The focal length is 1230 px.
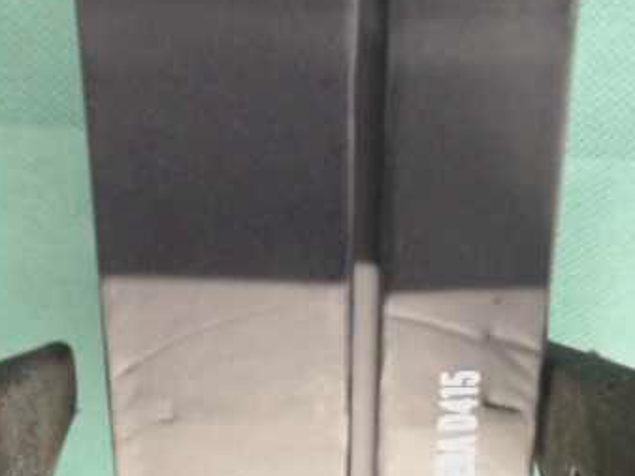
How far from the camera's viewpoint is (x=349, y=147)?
132mm

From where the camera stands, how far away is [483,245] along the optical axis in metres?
0.137

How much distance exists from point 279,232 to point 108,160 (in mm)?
20

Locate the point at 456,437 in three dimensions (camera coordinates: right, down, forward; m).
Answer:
(0.017, 0.024, 0.146)

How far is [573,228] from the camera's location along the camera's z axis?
223 mm

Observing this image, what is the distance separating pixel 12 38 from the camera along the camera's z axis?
0.212 m

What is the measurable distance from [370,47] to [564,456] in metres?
0.053

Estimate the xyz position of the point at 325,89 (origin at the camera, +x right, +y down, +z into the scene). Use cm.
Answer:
(0.1, -1.6, 12.9)

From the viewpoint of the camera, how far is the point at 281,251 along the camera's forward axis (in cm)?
13.6

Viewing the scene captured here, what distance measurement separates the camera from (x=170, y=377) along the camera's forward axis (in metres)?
0.142

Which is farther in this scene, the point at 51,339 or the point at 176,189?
the point at 51,339

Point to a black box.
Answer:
(326, 286)

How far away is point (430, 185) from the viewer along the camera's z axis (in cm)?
13.4

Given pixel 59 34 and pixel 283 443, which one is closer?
pixel 283 443

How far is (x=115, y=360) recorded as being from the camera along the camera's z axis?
0.141 m

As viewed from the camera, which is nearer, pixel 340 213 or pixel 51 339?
pixel 340 213

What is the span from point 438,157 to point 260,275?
2.4 centimetres

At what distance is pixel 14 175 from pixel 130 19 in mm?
102
